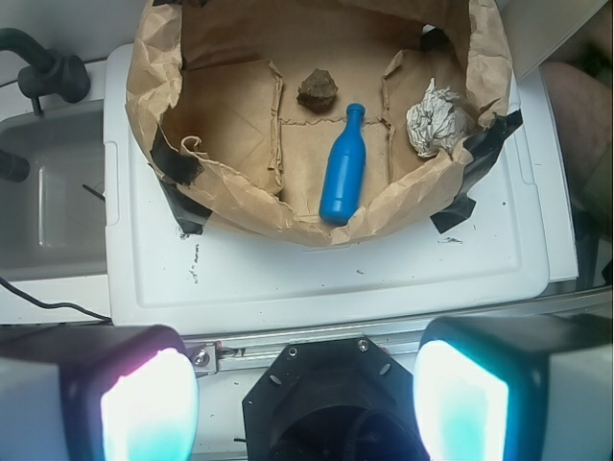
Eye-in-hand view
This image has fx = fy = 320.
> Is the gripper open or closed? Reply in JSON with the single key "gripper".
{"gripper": "open"}
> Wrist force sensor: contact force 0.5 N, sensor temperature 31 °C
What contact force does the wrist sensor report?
The wrist sensor reports a contact force of 0.5 N.
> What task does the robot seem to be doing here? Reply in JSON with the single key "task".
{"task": "picking items out of or placing them into an open paper bag"}
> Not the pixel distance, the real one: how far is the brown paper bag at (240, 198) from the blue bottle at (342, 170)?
13.2 centimeters
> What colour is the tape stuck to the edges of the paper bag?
The tape is black.
